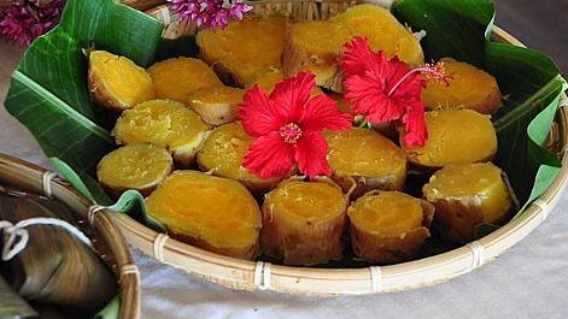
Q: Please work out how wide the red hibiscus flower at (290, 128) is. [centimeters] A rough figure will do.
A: 9
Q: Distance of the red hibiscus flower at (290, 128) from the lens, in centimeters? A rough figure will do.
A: 104
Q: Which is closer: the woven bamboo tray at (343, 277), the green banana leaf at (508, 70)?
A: woven bamboo tray
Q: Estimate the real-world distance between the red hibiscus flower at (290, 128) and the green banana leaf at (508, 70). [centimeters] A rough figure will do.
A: 22
